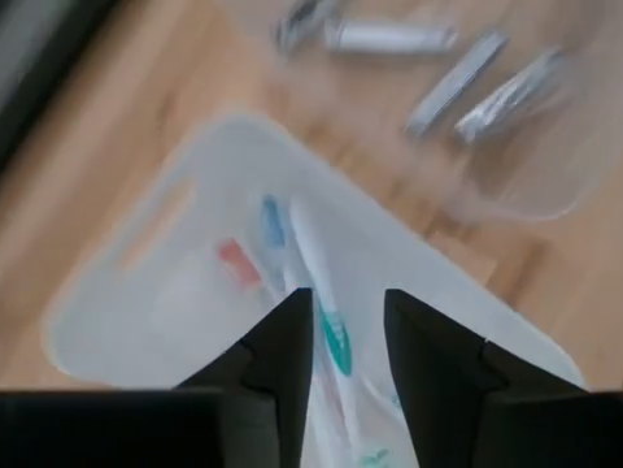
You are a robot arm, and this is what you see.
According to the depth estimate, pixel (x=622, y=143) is 9 inches from the camera.
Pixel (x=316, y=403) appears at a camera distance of 9 inches.
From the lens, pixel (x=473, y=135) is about 10 inches away.
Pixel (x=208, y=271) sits 9 inches from the camera.
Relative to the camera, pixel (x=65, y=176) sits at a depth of 10 inches.
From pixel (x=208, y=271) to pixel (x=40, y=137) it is 5 inches.
